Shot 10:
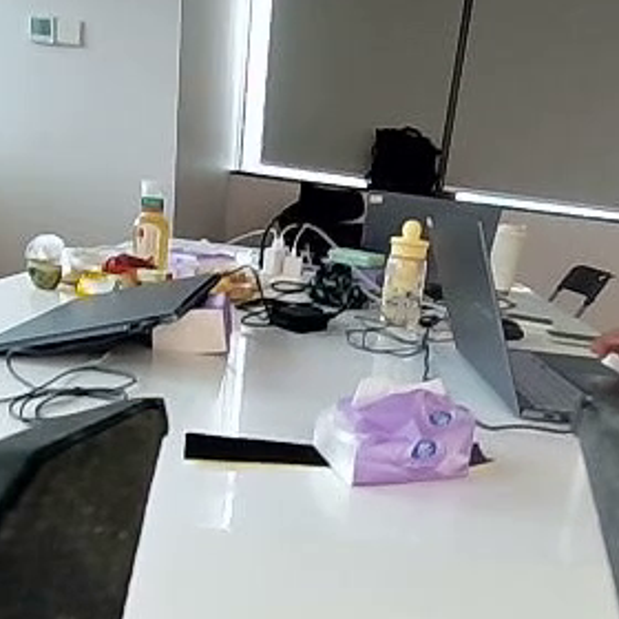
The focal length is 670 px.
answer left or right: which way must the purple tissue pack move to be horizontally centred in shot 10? left
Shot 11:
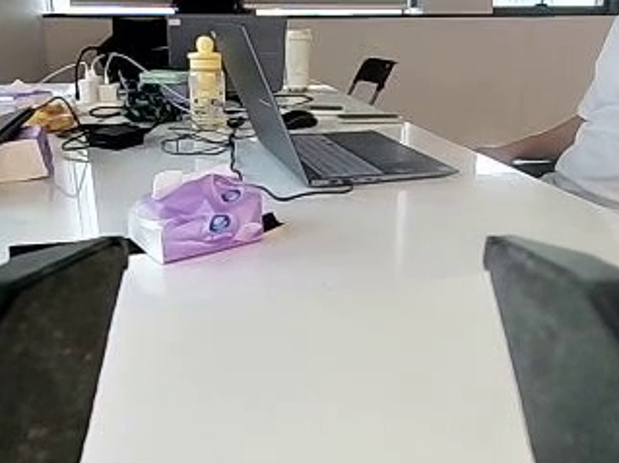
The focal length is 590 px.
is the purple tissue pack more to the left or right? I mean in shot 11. left
